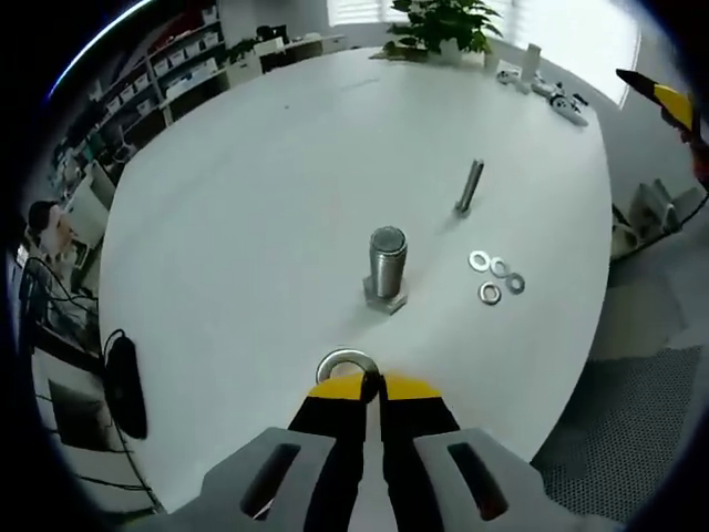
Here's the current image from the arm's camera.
Depth-wise, of point <258, 147> and the slimmer bolt @ <471, 186>, the nearer is the slimmer bolt @ <471, 186>.
In this photo, of the white tabletop @ <255, 222> and the threaded stud @ <387, 265>, the more distant one is the white tabletop.
The depth of point <509, 382> is 138 millimetres.
Relative to the camera, point <265, 379> sits at a depth of 146 millimetres.
Looking through the camera, point <346, 169> is about 250 millimetres away.
Looking through the camera, point <296, 80> is about 500 millimetres away.
Point <381, 184> sits 235 millimetres from the camera.
From the look of it, point <398, 173> is 244 millimetres from the camera.
